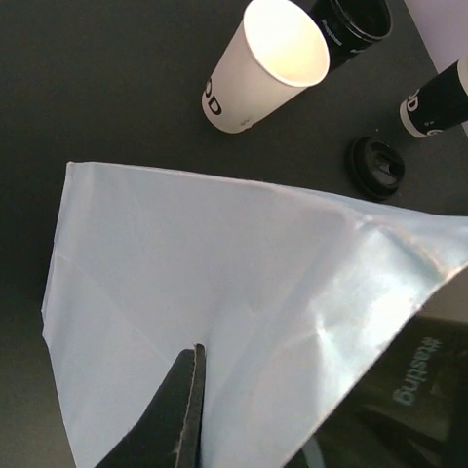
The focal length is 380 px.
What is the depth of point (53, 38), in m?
0.349
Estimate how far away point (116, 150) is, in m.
0.350
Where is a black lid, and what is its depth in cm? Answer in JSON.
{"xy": [375, 166], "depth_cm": 47.6}
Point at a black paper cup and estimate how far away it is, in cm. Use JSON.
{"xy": [352, 24], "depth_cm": 39.1}
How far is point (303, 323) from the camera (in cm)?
6.7
